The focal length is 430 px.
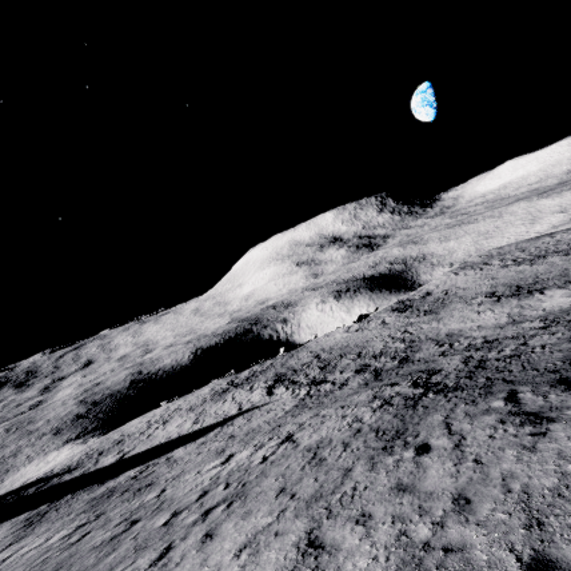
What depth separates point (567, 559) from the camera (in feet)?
18.4

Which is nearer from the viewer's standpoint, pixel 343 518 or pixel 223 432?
pixel 343 518

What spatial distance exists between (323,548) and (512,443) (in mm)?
4555

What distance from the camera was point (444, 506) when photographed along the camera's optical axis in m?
8.07

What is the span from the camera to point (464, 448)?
33.9 feet

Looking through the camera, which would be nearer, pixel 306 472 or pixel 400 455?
pixel 400 455

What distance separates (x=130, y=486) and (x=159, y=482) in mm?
3597

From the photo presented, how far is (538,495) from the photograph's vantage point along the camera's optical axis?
7.23 metres

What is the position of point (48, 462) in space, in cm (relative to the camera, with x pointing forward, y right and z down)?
(7964, -4160, 3053)

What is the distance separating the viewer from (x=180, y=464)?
24.1 m

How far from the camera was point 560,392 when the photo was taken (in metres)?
11.6

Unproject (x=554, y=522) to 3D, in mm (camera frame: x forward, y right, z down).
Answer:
(6412, 3747, 3247)

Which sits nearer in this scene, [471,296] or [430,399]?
[430,399]

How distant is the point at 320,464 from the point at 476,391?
5.85m

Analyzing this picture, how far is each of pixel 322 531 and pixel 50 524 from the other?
1842 centimetres

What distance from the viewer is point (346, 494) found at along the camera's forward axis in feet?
34.2

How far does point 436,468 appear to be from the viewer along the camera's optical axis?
9.82 metres

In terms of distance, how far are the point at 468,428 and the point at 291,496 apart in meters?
4.90

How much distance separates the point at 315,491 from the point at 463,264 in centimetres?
6607

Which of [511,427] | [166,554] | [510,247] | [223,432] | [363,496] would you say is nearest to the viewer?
[363,496]

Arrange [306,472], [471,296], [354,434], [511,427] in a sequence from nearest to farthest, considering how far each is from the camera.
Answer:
[511,427] < [306,472] < [354,434] < [471,296]

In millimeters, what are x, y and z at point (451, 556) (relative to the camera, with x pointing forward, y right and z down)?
(6559, 2346, 3775)

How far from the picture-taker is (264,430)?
79.3ft
